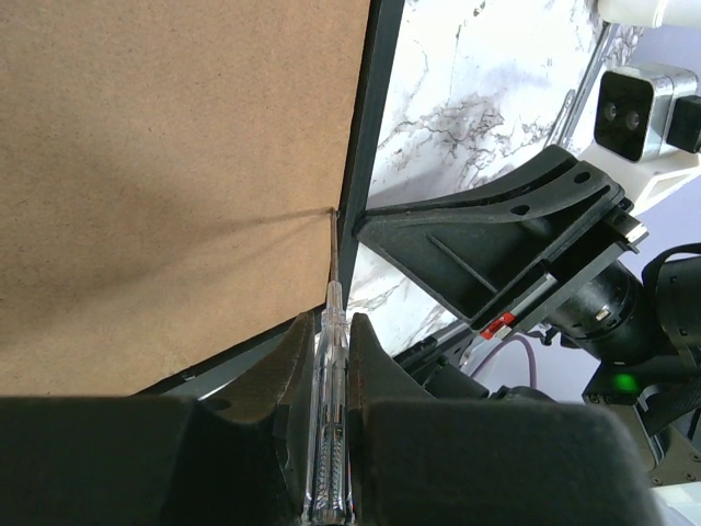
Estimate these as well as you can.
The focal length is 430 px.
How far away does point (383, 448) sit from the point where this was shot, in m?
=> 0.031 m
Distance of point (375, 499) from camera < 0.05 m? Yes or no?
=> Yes
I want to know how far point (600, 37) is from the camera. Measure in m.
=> 0.391 m
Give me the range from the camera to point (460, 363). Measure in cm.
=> 53.2 cm
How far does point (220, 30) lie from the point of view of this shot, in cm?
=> 12.7 cm
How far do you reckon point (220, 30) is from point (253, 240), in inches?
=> 3.1 in
